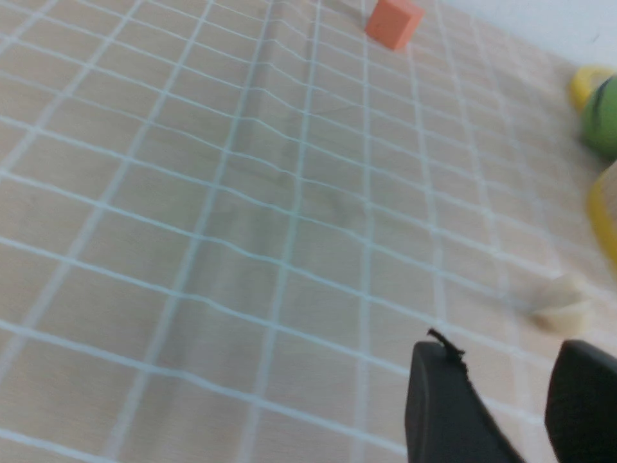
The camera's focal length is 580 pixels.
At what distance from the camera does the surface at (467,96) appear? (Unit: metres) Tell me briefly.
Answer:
About 0.592m.
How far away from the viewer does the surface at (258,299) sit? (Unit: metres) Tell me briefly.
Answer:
Somewhere near 0.277m.
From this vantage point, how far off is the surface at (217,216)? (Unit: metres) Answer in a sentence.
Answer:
Its depth is about 0.306m.
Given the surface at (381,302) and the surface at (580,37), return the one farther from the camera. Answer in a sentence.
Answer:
The farther one is the surface at (580,37).
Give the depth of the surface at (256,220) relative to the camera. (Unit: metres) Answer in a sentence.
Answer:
Its depth is about 0.318m.
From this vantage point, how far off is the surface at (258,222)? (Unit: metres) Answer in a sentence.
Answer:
That's 0.318m.
